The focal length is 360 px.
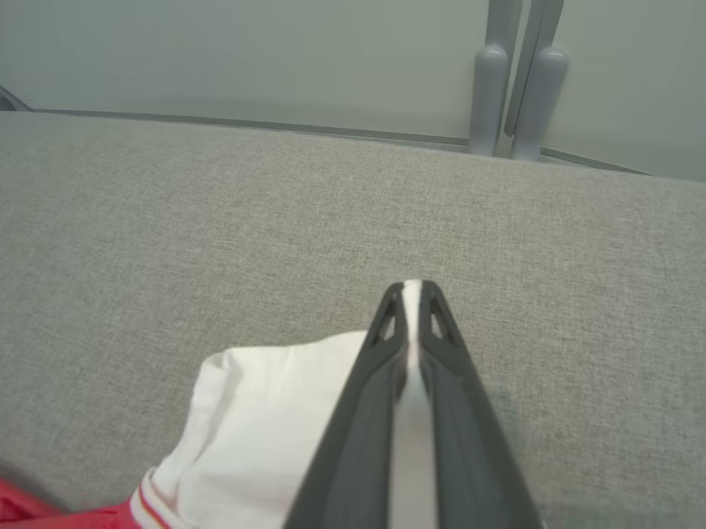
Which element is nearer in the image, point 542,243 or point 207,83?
point 542,243

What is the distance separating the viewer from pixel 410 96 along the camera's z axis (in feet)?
1.642

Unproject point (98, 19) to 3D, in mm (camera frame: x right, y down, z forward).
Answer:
(-362, -351, 542)

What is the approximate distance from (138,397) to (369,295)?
0.386ft

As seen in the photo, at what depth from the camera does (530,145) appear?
1.655 ft

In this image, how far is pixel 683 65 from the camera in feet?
1.108

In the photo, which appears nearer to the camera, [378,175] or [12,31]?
[378,175]

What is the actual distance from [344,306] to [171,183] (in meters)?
0.150

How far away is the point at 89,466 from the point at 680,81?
597 millimetres

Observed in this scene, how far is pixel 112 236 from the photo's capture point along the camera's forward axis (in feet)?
0.759

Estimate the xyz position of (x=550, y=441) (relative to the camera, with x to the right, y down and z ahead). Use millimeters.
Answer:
(79, 72, 136)

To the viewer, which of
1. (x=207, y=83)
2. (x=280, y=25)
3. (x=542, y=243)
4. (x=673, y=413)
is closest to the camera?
(x=673, y=413)

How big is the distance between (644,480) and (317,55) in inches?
21.28

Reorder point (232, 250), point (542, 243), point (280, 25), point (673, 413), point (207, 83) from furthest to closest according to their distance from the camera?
point (207, 83)
point (280, 25)
point (232, 250)
point (542, 243)
point (673, 413)

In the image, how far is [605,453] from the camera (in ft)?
0.428

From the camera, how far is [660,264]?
16.1 centimetres

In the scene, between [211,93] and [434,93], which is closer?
[434,93]

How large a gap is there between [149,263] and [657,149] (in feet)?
1.940

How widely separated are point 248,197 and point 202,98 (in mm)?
507

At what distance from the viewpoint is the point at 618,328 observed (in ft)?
0.494

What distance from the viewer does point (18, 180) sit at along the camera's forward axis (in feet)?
0.910

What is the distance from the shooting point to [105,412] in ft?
0.593

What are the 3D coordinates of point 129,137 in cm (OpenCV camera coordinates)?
(-16.3, -9.3, 28.4)
